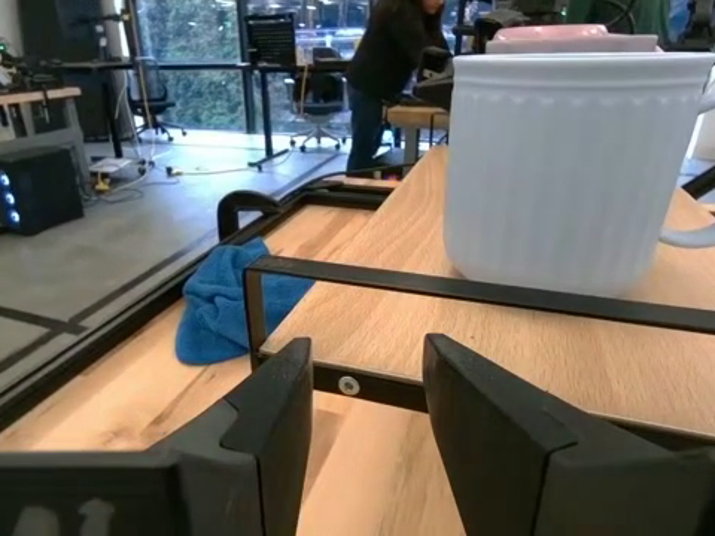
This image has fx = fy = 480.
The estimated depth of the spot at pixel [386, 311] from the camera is 19.5 centimeters.
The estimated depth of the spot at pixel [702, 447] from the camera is 13.5 centimeters.
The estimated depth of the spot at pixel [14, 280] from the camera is 242.6 centimeters.
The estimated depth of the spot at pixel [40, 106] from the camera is 321.9 centimeters.
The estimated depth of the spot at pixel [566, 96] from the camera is 16.1 centimeters.
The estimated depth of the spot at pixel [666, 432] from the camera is 13.7 centimeters.
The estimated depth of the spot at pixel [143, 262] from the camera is 264.2 centimeters.
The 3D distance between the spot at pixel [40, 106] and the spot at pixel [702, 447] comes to 404.1 centimeters.
